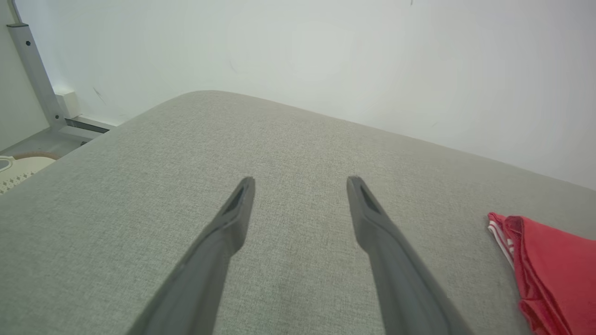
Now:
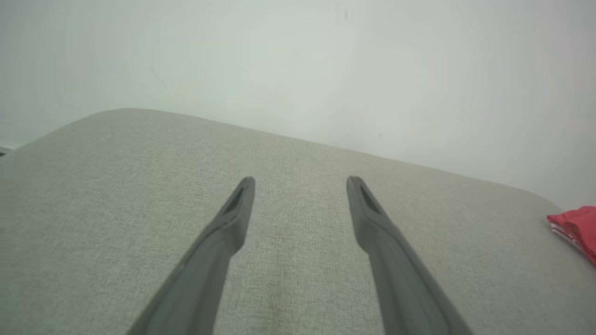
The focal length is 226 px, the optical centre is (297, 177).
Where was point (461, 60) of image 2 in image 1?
[533, 48]
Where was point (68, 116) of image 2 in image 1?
[153, 96]
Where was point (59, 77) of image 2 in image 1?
[148, 62]
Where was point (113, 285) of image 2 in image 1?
hidden
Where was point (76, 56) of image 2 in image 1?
[163, 43]
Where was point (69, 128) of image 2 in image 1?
[170, 104]
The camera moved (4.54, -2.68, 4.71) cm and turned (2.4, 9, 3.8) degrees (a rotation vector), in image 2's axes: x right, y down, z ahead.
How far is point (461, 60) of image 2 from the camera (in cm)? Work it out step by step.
In image 1: (533, 48)
Lens distortion: too large to triangulate
Estimated depth ≈ 53.5 cm
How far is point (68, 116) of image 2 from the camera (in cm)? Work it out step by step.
In image 1: (153, 96)
Lens distortion: too large to triangulate
Estimated depth ≈ 58.1 cm
